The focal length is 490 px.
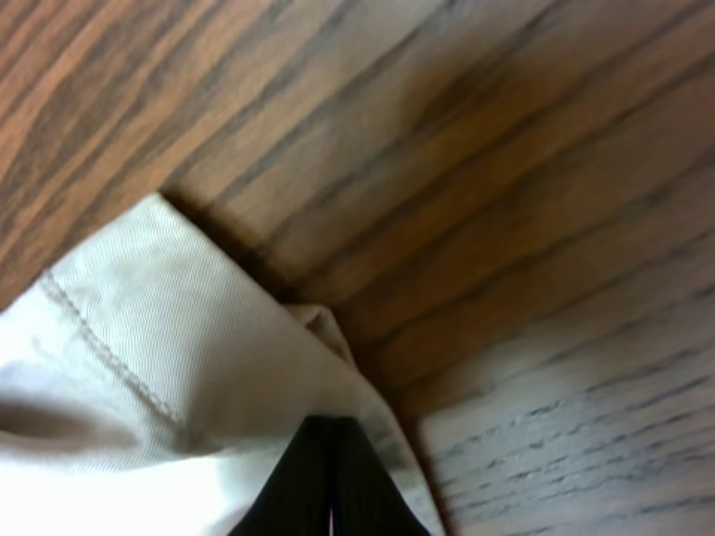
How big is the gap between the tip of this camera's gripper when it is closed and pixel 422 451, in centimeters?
2.0

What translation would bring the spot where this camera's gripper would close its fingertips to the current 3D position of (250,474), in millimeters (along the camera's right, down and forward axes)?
(-18, 11, 9)

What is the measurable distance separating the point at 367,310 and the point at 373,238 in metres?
0.01

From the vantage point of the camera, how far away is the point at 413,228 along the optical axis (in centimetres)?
8.6

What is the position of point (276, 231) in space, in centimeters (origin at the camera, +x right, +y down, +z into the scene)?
(-1.6, -0.7, 9.2)

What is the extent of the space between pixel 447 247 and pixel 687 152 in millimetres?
38

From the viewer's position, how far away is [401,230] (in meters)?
0.09

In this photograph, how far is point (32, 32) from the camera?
0.293 ft

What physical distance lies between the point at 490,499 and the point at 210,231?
0.259 ft

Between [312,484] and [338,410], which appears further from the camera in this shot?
[338,410]

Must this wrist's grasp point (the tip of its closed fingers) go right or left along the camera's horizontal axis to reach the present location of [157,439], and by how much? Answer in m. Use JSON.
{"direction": "left", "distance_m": 0.038}

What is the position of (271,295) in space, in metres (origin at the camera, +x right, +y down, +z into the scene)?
(-0.017, 0.006, 0.096)

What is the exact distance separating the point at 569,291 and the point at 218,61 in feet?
0.24

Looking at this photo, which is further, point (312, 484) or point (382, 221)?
point (382, 221)

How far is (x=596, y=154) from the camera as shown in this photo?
76 millimetres

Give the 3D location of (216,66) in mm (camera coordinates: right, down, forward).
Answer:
(-25, -36, 84)

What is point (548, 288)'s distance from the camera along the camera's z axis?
8.4 cm

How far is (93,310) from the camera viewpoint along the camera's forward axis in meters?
0.10

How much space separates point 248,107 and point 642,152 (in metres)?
0.06

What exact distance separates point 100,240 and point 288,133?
45mm

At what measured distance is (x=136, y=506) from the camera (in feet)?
0.38

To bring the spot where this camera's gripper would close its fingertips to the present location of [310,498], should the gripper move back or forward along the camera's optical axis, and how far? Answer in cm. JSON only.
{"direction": "back", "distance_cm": 3.2}

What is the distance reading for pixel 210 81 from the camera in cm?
8.5

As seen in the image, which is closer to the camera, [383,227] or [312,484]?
[312,484]

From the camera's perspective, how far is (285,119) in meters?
0.09
